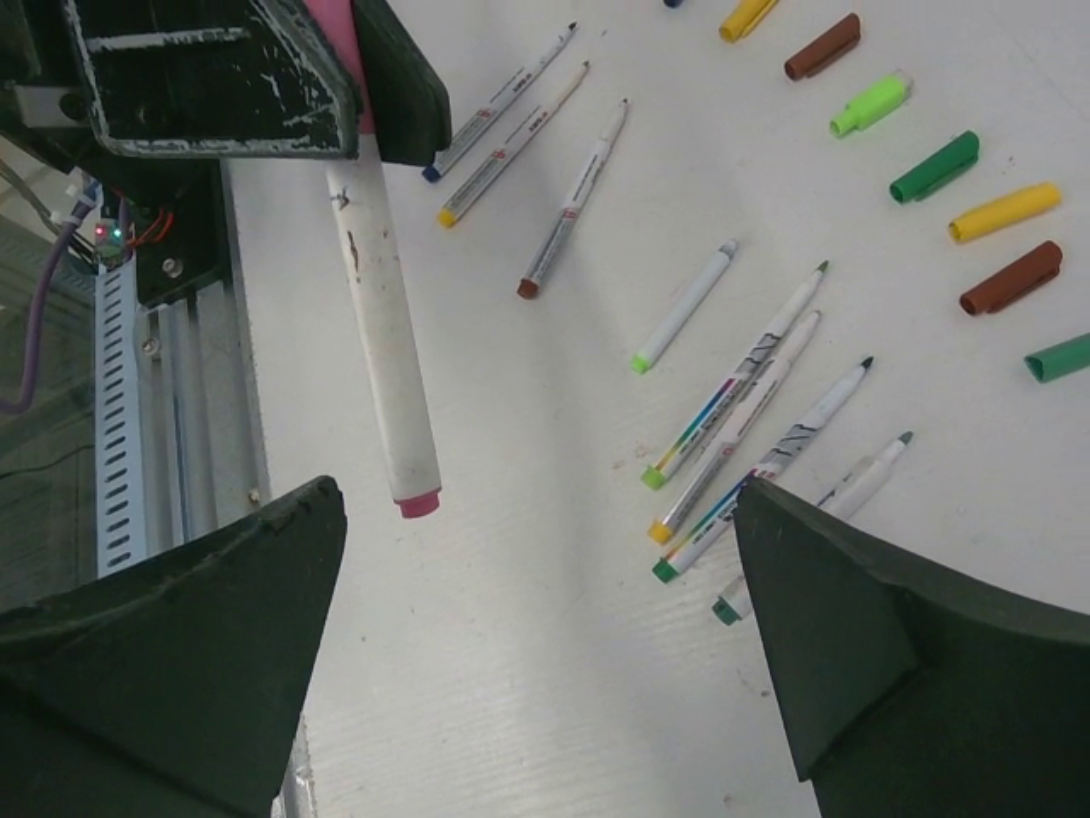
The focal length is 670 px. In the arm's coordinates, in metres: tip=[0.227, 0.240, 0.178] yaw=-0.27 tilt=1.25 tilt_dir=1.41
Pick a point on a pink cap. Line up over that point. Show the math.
Pink cap: at (418, 506)
Spot straight below the gripper: (653, 573)
Error right in the image ~ -0.036 m
Error up in the image ~ 0.000 m
Image right, in the arm's axes = (cos(yaw), sin(yaw)) = (cos(-0.27), sin(-0.27)) = (0.964, -0.267)
Image up, in the arm's axes = (-sin(yaw), cos(yaw)) = (0.267, 0.964)
Move = error right * image right + error up * image up = -0.036 * (0.964, -0.267) + 0.000 * (0.267, 0.964) = (-0.035, 0.010) m
Target = tip + move = (0.227, 0.240) + (-0.035, 0.010) = (0.192, 0.250) m
Length of the move = sqrt((-0.035)**2 + 0.010**2) = 0.036 m
Already lined up (within 0.02 m)? 0.036 >= 0.02, so no
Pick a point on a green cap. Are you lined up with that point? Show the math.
Green cap: at (944, 166)
Spot straight below the gripper: (653, 573)
Error right in the image ~ 0.147 m
Error up in the image ~ 0.178 m
Image right, in the arm's axes = (cos(yaw), sin(yaw)) = (cos(-0.27), sin(-0.27)) = (0.964, -0.267)
Image up, in the arm's axes = (-sin(yaw), cos(yaw)) = (0.267, 0.964)
Move = error right * image right + error up * image up = 0.147 * (0.964, -0.267) + 0.178 * (0.267, 0.964) = (0.189, 0.132) m
Target = tip + move = (0.227, 0.240) + (0.189, 0.132) = (0.416, 0.372) m
Length of the move = sqrt(0.189**2 + 0.132**2) = 0.231 m
Lined up (within 0.02 m)? 0.231 >= 0.02, so no
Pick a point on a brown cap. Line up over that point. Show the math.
Brown cap: at (1039, 264)
Spot straight below the gripper: (653, 573)
Error right in the image ~ 0.172 m
Error up in the image ~ 0.120 m
Image right, in the arm's axes = (cos(yaw), sin(yaw)) = (cos(-0.27), sin(-0.27)) = (0.964, -0.267)
Image up, in the arm's axes = (-sin(yaw), cos(yaw)) = (0.267, 0.964)
Move = error right * image right + error up * image up = 0.172 * (0.964, -0.267) + 0.120 * (0.267, 0.964) = (0.198, 0.070) m
Target = tip + move = (0.227, 0.240) + (0.198, 0.070) = (0.425, 0.310) m
Length of the move = sqrt(0.198**2 + 0.070**2) = 0.210 m
Already lined up (within 0.02 m)? 0.210 >= 0.02, so no
